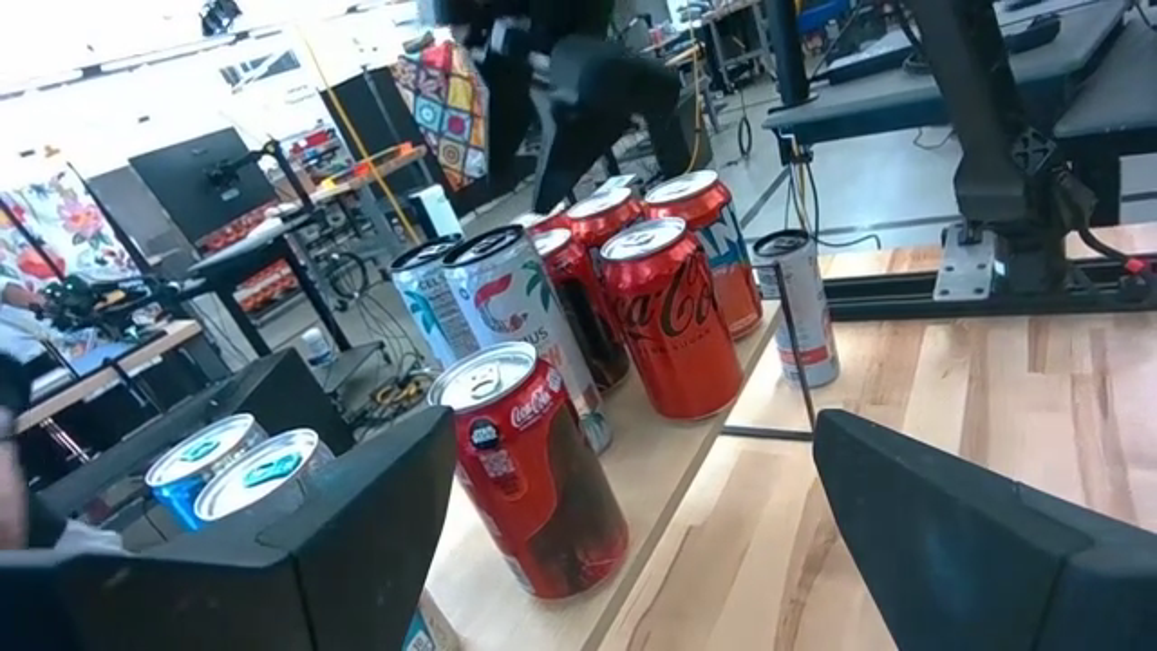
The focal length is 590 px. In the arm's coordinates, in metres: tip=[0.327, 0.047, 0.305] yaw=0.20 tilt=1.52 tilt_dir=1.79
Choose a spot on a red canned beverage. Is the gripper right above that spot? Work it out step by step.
Red canned beverage: pixel (532, 478)
Going straight down, the gripper lands: below the image
Error right in the image ≈ -0.064 m
Error up in the image ≈ 0.118 m
Image right, in the arm's axes = (cos(yaw), sin(yaw)) = (cos(0.20), sin(0.20)) = (0.980, 0.199)
Image up, in the arm's axes = (-sin(yaw), cos(yaw)) = (-0.199, 0.980)
Move = error right × image right + error up × image up = -0.064 × (0.980, 0.199) + 0.118 × (-0.199, 0.980) = (-0.086, 0.103) m
Goal = tip + move = (0.327, 0.047) + (-0.086, 0.103) = (0.241, 0.150) m
Length of the move = √((-0.086)² + 0.103²) = 0.134 m
Lined up (within 0.02 m)? 0.134 ≥ 0.02, so no
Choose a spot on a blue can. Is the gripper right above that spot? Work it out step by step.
Blue can: pixel (178, 476)
Going straight down, the gripper lands: below the image
Error right in the image ≈ -0.221 m
Error up in the image ≈ 0.124 m
Image right, in the arm's axes = (cos(yaw), sin(yaw)) = (cos(0.20), sin(0.20)) = (0.980, 0.199)
Image up, in the arm's axes = (-sin(yaw), cos(yaw)) = (-0.199, 0.980)
Move = error right × image right + error up × image up = -0.221 × (0.980, 0.199) + 0.124 × (-0.199, 0.980) = (-0.241, 0.078) m
Goal = tip + move = (0.327, 0.047) + (-0.241, 0.078) = (0.086, 0.125) m
Length of the move = √((-0.241)² + 0.078²) = 0.253 m
Lined up (within 0.02 m)? 0.253 ≥ 0.02, so no
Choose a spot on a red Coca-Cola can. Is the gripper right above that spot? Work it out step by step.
Red Coca-Cola can: pixel (657, 277)
Going straight down, the gripper lands: below the image
Error right in the image ≈ 0.016 m
Error up in the image ≈ 0.239 m
Image right, in the arm's axes = (cos(yaw), sin(yaw)) = (cos(0.20), sin(0.20)) = (0.980, 0.199)
Image up, in the arm's axes = (-sin(yaw), cos(yaw)) = (-0.199, 0.980)
Move = error right × image right + error up × image up = 0.016 × (0.980, 0.199) + 0.239 × (-0.199, 0.980) = (-0.032, 0.237) m
Goal = tip + move = (0.327, 0.047) + (-0.032, 0.237) = (0.295, 0.284) m
Length of the move = √((-0.032)² + 0.237²) = 0.239 m
Lined up (within 0.02 m)? 0.239 ≥ 0.02, so no
